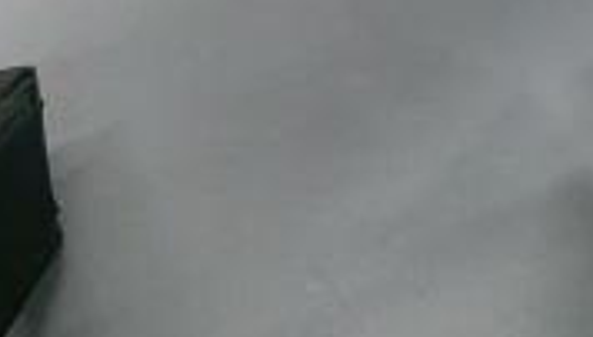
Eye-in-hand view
the surface at (94, 331) z-depth - 94 millimeters
distance between the surface at (338, 225) and the surface at (531, 158) - 30 millimeters
the surface at (338, 5) distance from the surface at (291, 251) - 40 millimeters
the surface at (498, 135) → the surface at (94, 331) length - 62 millimeters
camera range to the surface at (338, 225) - 100 millimeters
the surface at (498, 135) depth from viewpoint - 105 millimeters
the surface at (531, 158) camera distance - 104 millimeters
camera range to the surface at (291, 251) - 98 millimeters
